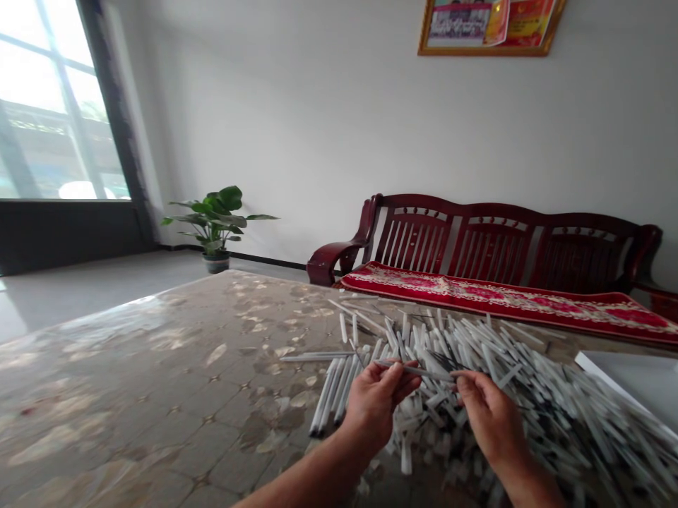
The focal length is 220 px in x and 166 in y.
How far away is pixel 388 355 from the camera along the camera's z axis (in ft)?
1.468

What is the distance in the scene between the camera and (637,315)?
781mm

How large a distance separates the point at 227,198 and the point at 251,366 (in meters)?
1.697

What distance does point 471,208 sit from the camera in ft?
4.033

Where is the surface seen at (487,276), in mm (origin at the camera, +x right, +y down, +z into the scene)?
(940, 193, 1236)

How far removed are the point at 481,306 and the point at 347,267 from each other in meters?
0.772

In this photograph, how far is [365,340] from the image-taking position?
51.0 cm

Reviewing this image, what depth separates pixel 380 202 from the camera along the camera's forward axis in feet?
4.836

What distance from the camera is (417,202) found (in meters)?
1.371

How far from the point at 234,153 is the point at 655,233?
281.7cm

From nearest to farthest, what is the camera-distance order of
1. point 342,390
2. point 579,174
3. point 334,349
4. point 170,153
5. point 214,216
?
point 342,390 → point 334,349 → point 579,174 → point 214,216 → point 170,153

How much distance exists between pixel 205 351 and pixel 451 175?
150.1cm

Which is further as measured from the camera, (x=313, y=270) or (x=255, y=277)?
(x=313, y=270)

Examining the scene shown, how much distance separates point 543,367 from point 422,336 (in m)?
0.253

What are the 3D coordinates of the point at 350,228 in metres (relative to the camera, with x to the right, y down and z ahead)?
(0.093, -0.239, 1.629)

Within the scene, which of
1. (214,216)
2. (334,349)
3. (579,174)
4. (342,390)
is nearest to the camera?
(342,390)

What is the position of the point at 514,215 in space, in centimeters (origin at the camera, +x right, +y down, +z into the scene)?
(107.8, -32.3, 114.5)

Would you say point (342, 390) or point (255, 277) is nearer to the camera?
point (342, 390)

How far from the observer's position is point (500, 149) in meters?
1.129

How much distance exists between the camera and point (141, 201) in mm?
2491

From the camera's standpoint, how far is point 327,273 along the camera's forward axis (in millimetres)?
1075

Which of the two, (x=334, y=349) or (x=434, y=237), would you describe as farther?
(x=434, y=237)

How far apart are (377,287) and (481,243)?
31.28 inches
